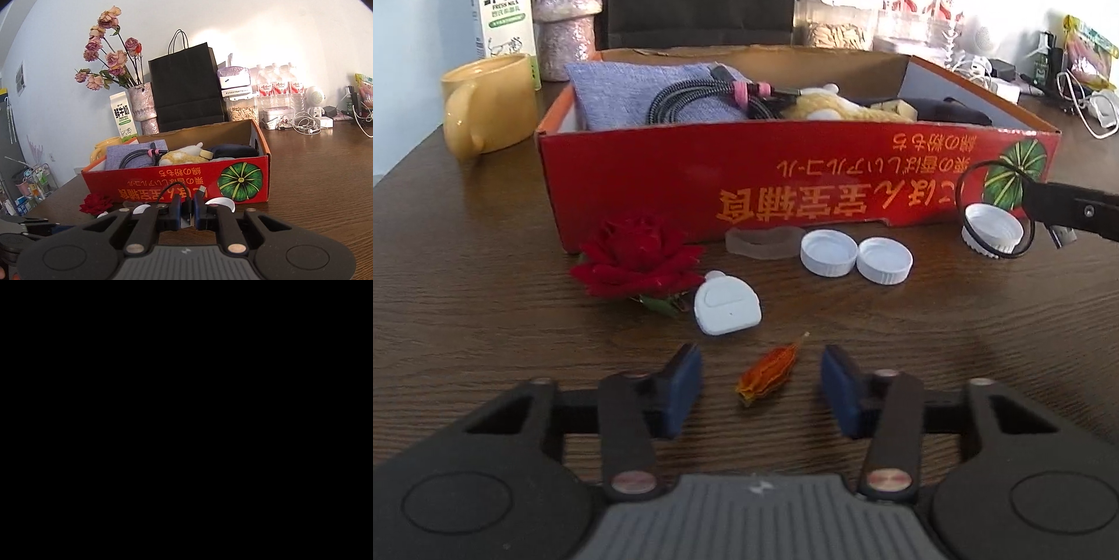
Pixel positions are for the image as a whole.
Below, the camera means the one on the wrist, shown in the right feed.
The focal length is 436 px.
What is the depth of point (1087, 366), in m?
0.170
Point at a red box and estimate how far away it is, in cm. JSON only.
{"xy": [800, 184], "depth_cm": 22.4}
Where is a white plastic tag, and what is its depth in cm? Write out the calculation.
Position in the image: (729, 309)
Edges: (692, 309), (756, 293)
Size in pixels = sqrt((756 - 692)**2 + (309 - 293)**2) = 66 px
Real size ~ 2.9 cm
Depth = focal length * real size / size in pixels = 436 * 2.9 / 66 = 19.2 cm
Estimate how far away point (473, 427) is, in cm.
6.9
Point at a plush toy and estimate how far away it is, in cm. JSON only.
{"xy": [823, 104], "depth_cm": 26.6}
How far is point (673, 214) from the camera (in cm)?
22.0
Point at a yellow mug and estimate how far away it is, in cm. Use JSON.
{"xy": [487, 108], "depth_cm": 31.3}
